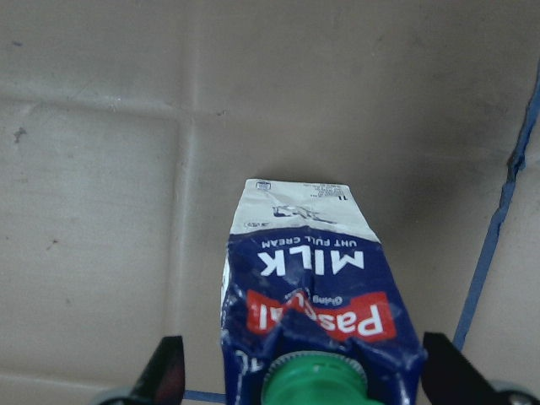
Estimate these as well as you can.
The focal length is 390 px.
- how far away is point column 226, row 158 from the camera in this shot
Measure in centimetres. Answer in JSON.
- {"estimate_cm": 28.1}
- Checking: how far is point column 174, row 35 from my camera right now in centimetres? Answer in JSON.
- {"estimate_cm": 25.8}
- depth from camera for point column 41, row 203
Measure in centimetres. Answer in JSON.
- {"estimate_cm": 29.1}
